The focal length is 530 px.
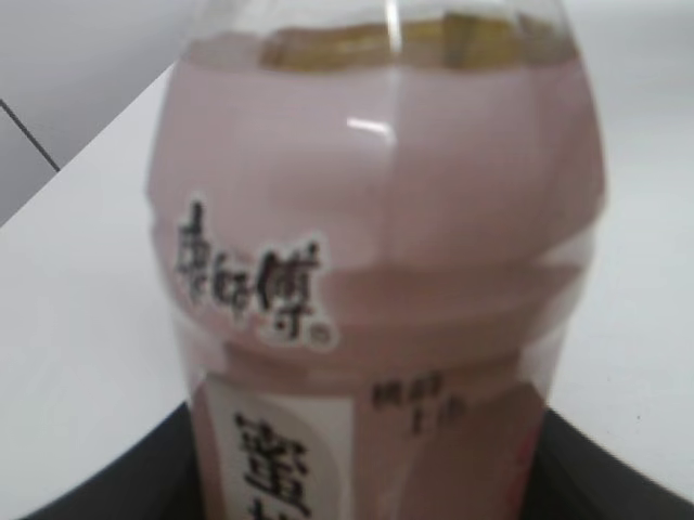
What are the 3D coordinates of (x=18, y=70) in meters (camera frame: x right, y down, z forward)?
(-0.305, -0.159, 0.500)

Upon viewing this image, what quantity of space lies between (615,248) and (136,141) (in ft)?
1.217

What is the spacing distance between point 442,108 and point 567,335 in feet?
0.597

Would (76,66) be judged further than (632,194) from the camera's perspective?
Yes

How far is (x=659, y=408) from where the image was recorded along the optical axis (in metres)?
0.196

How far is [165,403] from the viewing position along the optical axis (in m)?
0.250

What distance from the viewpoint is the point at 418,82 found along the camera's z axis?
36.7 centimetres

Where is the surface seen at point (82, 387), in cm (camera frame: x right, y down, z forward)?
(-13.1, 7.2, 26.8)

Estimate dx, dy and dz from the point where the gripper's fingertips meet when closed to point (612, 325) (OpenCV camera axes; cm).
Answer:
(10.8, 0.0, 10.5)

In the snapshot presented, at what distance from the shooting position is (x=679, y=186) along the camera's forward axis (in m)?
0.267

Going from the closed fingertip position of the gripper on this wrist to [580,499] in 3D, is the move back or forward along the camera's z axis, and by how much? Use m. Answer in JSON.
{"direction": "back", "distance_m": 0.050}

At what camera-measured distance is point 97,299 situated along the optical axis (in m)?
0.314

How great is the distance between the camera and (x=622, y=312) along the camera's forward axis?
0.228 metres

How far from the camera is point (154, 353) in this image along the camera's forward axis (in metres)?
0.273

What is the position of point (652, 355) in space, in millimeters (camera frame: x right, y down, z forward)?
(120, 45, 211)

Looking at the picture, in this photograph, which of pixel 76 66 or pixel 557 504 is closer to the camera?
pixel 557 504

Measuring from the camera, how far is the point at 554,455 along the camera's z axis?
0.266 feet

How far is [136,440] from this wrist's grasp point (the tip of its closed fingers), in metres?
0.162

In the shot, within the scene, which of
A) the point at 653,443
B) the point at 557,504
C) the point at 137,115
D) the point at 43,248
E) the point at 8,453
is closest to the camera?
the point at 557,504

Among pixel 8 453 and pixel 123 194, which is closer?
pixel 8 453

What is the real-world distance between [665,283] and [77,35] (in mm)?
558

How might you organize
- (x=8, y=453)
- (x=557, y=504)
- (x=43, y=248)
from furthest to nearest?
(x=43, y=248) → (x=8, y=453) → (x=557, y=504)

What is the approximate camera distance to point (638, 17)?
1.256 ft

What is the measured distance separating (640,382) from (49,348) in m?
0.288

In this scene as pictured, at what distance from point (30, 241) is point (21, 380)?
13.1 cm

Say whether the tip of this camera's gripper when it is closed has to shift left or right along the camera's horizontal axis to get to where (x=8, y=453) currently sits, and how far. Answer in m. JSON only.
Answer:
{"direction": "left", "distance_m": 0.160}

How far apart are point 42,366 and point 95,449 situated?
71 millimetres
